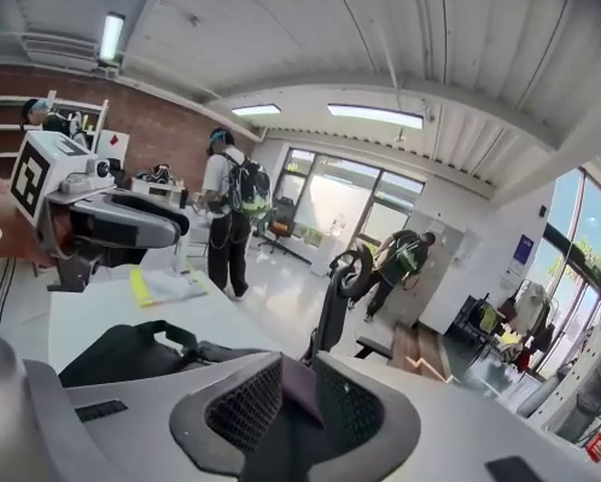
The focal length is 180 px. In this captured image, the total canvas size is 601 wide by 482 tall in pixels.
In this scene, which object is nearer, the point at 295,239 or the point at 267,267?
the point at 267,267

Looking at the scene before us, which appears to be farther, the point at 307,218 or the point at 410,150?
the point at 307,218

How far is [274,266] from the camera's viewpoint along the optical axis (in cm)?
334.0

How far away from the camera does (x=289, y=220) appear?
15.170ft

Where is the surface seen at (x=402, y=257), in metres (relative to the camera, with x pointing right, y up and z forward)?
(1.368, -0.201, 2.268)

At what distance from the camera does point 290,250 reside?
4.453 metres

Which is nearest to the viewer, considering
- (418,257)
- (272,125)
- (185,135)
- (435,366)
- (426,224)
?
(435,366)

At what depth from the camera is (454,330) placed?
2.190m

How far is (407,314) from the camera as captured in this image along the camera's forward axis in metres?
2.636

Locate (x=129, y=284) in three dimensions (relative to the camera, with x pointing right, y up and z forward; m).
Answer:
(-0.607, -0.135, 0.492)

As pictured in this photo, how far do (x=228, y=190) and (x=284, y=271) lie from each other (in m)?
2.134

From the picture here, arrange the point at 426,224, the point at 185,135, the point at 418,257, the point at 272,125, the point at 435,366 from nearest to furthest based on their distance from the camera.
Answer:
the point at 435,366, the point at 418,257, the point at 426,224, the point at 185,135, the point at 272,125

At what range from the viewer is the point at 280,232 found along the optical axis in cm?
444.9

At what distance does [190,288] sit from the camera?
0.624 metres

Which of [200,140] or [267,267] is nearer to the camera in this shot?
[267,267]

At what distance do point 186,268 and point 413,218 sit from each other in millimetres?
3258

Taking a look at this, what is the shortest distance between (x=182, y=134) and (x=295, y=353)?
4.820m

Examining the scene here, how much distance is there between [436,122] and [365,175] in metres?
2.013

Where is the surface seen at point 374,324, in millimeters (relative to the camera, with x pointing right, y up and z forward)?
(1135, -1236, 2469)

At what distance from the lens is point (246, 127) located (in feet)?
14.847

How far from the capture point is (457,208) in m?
2.639

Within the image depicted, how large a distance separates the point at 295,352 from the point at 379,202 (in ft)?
11.056

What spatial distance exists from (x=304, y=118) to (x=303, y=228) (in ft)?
8.097
